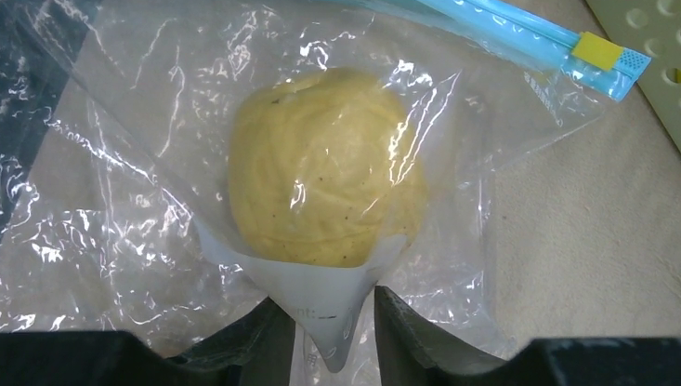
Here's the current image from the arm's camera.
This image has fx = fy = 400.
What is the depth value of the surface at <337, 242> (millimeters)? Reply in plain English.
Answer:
Estimated at 123 mm.
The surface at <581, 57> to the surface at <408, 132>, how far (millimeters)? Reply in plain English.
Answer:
I get 67 mm.
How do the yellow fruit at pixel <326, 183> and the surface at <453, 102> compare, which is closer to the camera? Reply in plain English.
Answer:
Should be the yellow fruit at pixel <326, 183>.
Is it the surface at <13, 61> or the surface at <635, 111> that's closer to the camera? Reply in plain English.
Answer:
The closer one is the surface at <13, 61>.
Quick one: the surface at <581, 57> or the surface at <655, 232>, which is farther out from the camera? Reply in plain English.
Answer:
The surface at <655, 232>, by depth.
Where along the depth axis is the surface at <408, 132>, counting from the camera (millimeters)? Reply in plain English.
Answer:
132 mm.
